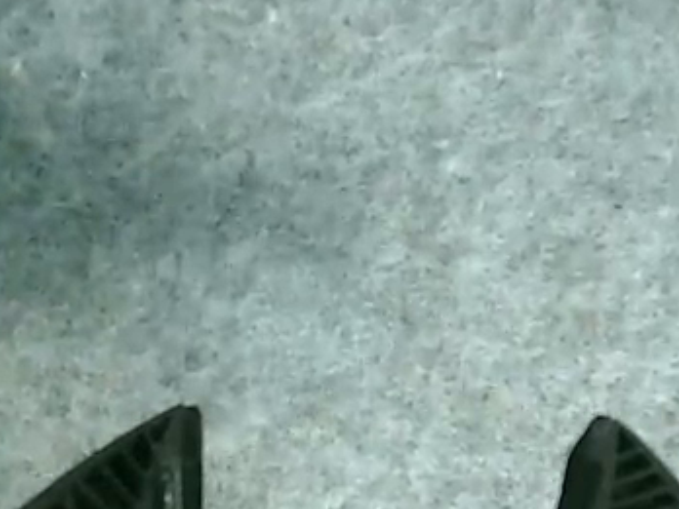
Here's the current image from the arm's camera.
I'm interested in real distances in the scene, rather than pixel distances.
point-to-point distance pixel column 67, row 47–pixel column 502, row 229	0.092 metres
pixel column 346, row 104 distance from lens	0.173 metres
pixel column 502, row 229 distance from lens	0.177 metres
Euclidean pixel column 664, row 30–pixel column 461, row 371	0.078 metres
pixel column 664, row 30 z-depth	0.178 metres
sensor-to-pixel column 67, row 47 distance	0.169 metres
